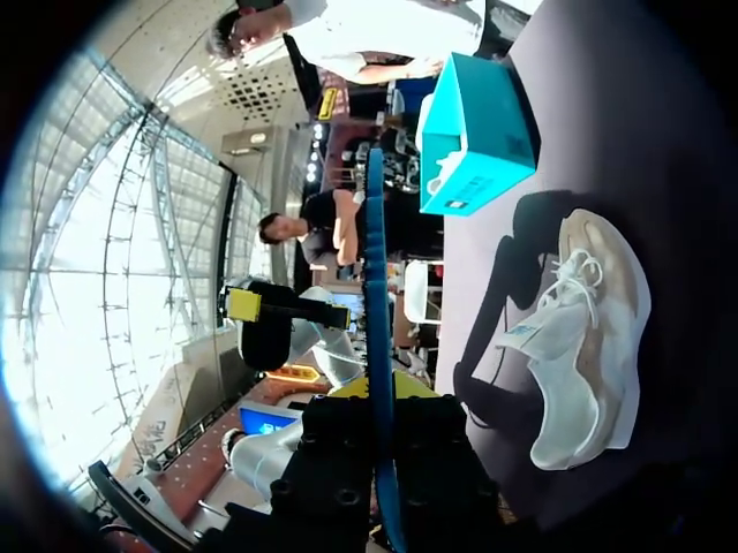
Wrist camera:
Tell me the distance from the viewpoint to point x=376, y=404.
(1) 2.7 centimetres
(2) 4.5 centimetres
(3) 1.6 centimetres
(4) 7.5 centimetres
(4)
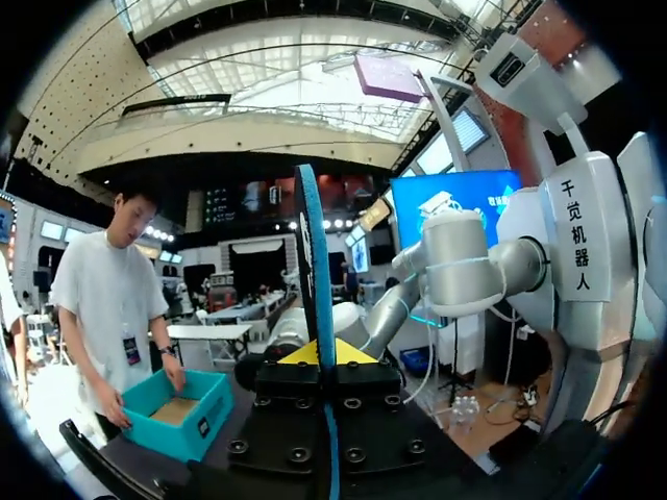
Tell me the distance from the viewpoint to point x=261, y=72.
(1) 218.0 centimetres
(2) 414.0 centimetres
(2)
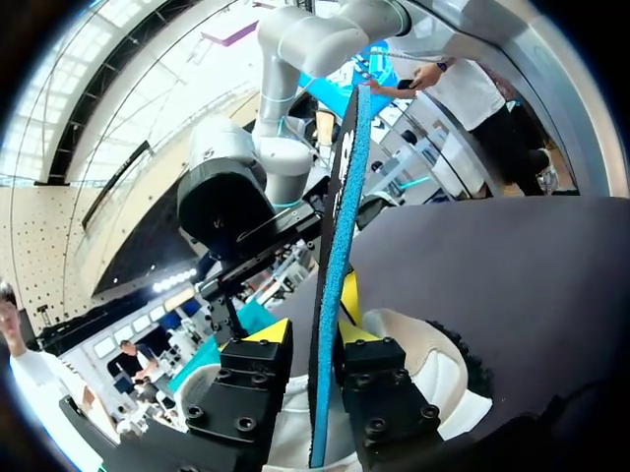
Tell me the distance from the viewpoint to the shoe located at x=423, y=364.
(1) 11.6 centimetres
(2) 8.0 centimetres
(2)
